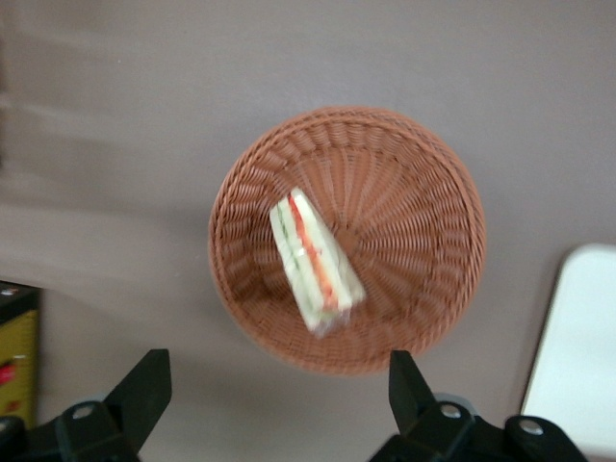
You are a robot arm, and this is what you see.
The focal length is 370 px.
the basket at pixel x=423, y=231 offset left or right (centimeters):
right 14.4
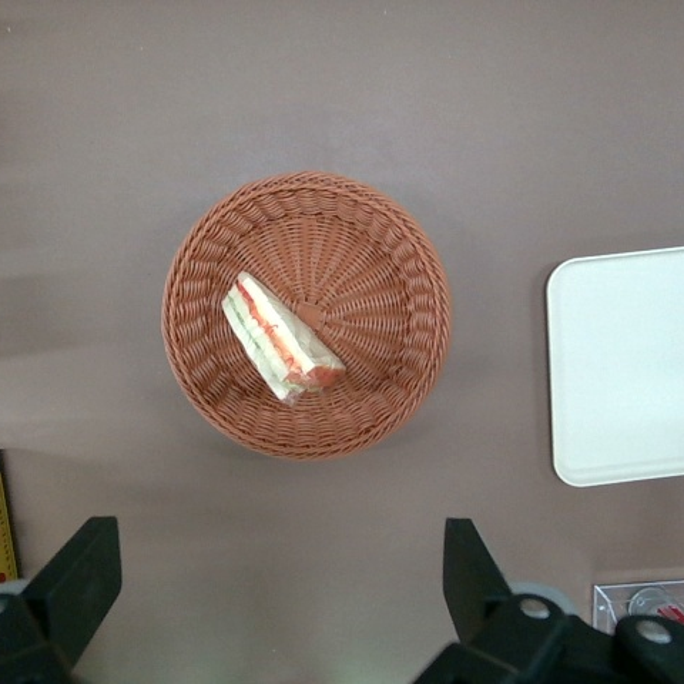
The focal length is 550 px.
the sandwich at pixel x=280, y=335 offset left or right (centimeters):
left 3.0
